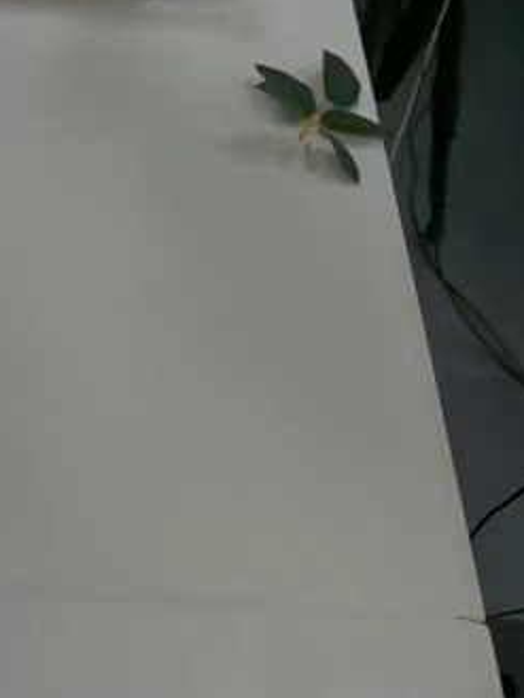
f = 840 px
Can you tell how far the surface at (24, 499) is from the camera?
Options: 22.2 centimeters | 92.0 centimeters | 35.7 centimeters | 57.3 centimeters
35.7 centimeters

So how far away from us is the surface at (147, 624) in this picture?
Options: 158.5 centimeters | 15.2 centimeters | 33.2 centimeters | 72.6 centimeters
33.2 centimeters

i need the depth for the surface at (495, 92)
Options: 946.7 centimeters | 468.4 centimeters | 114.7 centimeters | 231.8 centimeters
231.8 centimeters

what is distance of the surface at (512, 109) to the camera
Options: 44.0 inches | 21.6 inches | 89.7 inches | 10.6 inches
89.7 inches

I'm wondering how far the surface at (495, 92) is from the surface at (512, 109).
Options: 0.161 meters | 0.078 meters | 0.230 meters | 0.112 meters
0.078 meters

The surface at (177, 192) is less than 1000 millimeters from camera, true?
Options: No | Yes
Yes

